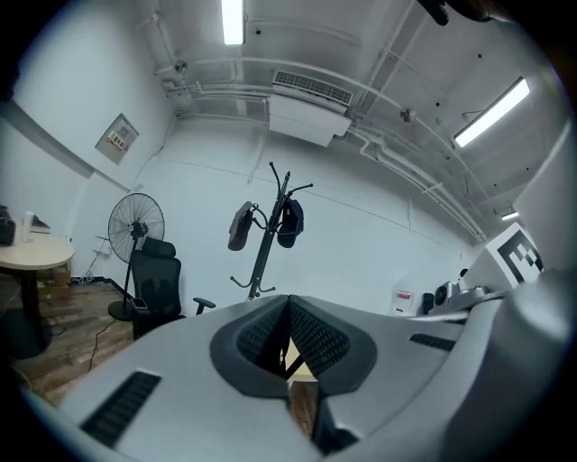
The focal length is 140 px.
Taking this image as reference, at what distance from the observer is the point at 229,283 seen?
1.457 m

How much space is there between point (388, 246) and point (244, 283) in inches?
82.38

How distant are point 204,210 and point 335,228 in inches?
68.49

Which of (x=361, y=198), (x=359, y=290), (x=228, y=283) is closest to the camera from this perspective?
(x=228, y=283)

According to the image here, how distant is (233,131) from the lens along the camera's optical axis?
188.0cm

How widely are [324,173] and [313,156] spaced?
338mm

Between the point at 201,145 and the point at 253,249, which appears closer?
the point at 253,249

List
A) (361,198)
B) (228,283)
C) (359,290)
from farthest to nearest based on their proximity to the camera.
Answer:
(361,198), (359,290), (228,283)

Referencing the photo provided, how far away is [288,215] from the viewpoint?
32.84 inches

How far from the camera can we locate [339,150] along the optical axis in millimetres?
2054

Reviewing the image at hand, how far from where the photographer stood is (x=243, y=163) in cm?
179.6

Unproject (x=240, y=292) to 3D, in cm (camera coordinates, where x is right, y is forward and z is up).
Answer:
(-55.5, 145.2, -73.3)

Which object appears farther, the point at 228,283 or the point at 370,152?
the point at 370,152

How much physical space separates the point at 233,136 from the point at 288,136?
35.10 inches

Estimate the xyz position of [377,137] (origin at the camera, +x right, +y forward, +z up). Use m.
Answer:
(1.239, 1.494, 1.283)

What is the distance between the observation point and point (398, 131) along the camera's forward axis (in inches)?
63.27

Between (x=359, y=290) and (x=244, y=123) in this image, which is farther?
(x=244, y=123)

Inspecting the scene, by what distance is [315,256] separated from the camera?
1.648m

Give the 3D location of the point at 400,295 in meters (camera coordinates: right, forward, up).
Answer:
(1.642, 1.551, -0.966)

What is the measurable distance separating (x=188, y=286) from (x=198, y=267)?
0.281 metres

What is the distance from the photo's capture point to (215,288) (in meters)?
1.424

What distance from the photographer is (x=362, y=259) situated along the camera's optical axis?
1720mm

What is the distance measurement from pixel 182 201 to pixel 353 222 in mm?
2394
